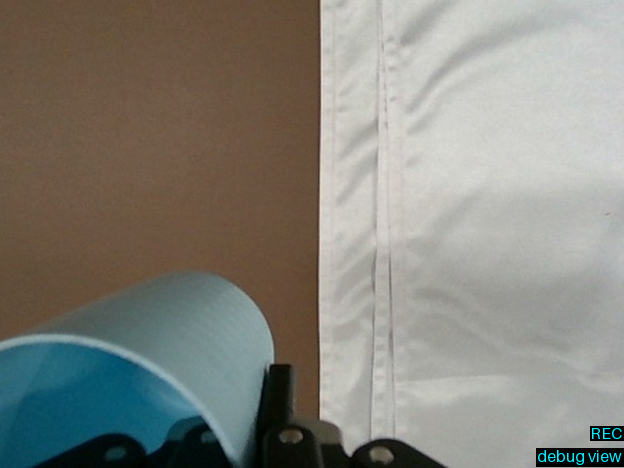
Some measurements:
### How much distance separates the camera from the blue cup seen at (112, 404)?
Around 18.0 cm

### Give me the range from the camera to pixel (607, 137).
Around 40.1 cm

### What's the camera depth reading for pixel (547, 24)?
Around 39.2 cm

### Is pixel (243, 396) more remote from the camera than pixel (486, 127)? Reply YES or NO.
NO

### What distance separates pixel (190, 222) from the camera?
Around 42.2 cm

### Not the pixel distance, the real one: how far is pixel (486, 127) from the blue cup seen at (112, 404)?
Around 32.7 cm

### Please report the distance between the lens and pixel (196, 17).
Around 40.2 cm

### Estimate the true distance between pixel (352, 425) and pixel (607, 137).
Around 29.2 cm

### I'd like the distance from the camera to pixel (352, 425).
Around 43.5 cm

